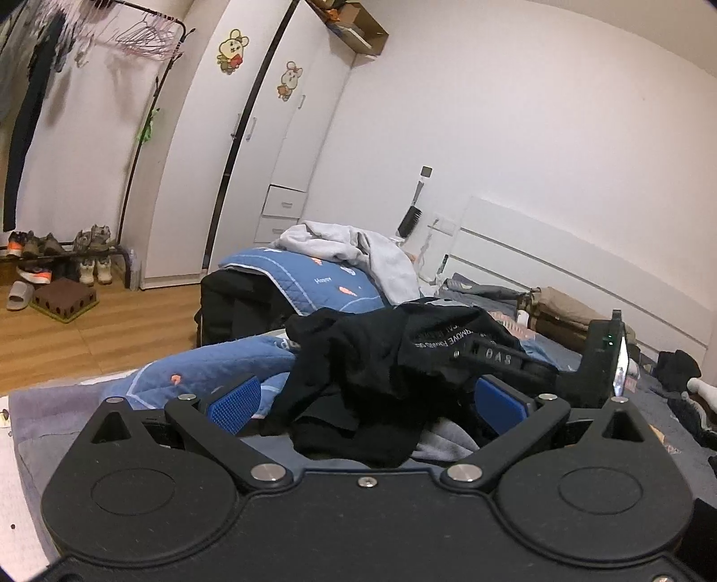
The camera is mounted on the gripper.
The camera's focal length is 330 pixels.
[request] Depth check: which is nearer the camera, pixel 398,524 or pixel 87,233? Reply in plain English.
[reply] Should be pixel 398,524.
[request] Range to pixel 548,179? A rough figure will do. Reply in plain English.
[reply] Maybe 159 cm.
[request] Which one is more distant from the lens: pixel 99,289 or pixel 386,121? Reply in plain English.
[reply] Farther: pixel 386,121
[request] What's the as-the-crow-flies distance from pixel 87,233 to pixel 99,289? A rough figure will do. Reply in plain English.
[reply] Somewhere around 30 cm.
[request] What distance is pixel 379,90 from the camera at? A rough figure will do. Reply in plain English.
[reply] I'd estimate 201 cm.
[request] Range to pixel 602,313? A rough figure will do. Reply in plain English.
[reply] It's 146 cm away.
